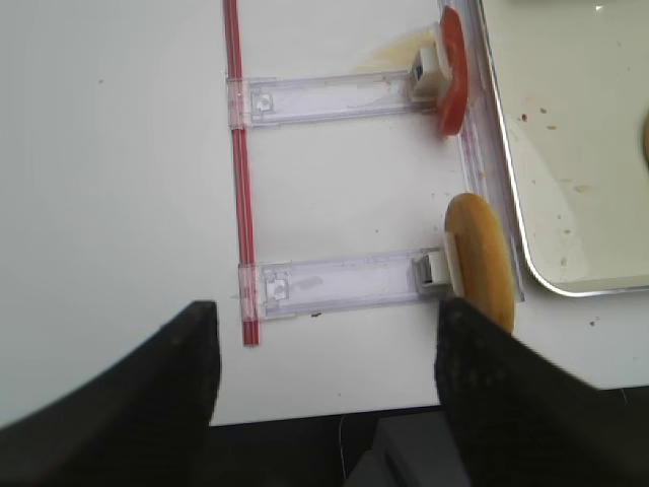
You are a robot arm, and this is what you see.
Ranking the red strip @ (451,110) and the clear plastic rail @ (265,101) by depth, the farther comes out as the clear plastic rail.
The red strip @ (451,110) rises 0.05 metres from the tabletop.
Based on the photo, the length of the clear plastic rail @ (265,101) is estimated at 0.13 metres.
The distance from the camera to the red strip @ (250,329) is 0.33 metres.
